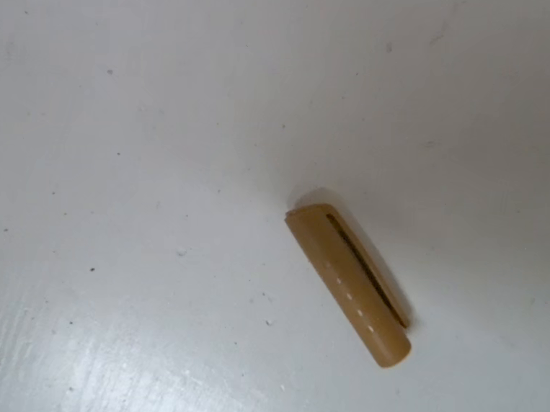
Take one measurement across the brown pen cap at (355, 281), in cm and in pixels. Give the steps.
True span ≈ 5.6 cm
Opposite edges: (306, 206), (405, 357)
Span in the image = sqrt((405 - 306)^2 + (357 - 206)^2) = 181 px
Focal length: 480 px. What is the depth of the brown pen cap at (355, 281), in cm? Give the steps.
Distance from the camera = focal length * true span / span in the image = 480 * 5.6 / 181 = 14.9 cm
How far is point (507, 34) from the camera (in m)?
0.157
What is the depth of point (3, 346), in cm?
18.7
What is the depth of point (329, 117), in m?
0.166
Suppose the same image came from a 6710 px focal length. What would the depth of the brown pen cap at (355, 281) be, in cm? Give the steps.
Distance from the camera = focal length * true span / span in the image = 6710 * 5.6 / 181 = 207.6 cm
